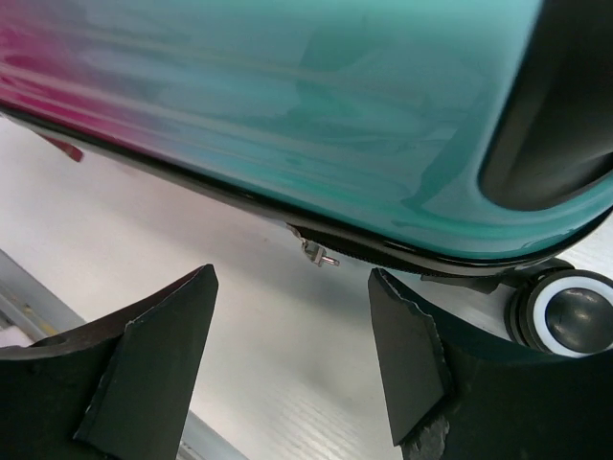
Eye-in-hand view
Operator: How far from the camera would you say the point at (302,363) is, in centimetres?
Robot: It's roughly 26.1 cm from the lens.
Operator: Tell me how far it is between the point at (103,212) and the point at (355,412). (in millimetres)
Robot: I get 275 mm.
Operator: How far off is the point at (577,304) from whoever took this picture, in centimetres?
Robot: Approximately 20.0 cm.
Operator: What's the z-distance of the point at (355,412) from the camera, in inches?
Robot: Its depth is about 9.6 in.
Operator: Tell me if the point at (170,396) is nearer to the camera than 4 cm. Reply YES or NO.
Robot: NO
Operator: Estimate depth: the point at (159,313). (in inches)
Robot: Approximately 3.8 in.
